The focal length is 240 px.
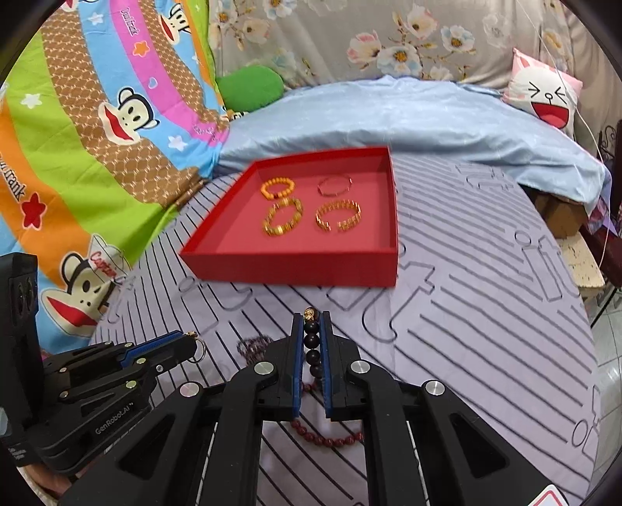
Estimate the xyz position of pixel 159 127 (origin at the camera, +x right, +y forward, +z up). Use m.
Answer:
(-0.425, 0.492, 0.375)

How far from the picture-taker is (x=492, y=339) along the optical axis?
0.510 ft

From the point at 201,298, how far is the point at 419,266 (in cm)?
24.9

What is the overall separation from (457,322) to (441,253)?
8.2 centimetres

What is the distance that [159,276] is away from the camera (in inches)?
12.54

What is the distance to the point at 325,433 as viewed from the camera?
14.6 cm

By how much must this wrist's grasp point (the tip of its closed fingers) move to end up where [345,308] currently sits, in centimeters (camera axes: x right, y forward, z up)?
(2.9, 8.9, -0.6)

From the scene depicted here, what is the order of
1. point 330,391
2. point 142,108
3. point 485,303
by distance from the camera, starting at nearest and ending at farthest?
point 330,391 → point 485,303 → point 142,108

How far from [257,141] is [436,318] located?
1.820 feet

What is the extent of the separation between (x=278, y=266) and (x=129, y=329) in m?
0.244

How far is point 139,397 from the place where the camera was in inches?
3.35

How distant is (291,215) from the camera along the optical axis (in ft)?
1.109

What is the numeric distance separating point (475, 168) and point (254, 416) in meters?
0.468

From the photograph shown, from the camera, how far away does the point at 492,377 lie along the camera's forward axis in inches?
5.31

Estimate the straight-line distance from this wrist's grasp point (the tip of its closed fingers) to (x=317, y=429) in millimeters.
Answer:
92

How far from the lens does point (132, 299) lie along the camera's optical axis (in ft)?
0.967

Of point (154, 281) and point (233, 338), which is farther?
point (154, 281)

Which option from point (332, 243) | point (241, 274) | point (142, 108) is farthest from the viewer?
point (142, 108)

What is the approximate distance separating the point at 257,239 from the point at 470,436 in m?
0.309

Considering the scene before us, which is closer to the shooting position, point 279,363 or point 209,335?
point 279,363

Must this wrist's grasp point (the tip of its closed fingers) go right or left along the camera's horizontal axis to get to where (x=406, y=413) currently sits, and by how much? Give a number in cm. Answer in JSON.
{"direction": "right", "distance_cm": 2.8}

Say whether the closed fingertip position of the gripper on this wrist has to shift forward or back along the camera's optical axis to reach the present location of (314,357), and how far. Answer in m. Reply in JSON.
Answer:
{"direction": "back", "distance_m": 0.022}

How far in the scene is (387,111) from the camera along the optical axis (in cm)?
53.8

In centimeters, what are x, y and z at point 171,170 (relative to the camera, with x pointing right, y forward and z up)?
(-36.4, 51.1, 23.7)

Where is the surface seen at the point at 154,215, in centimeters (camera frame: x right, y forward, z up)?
(-33.9, 43.1, 9.9)

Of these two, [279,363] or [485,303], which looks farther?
[485,303]

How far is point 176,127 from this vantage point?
54.1 cm
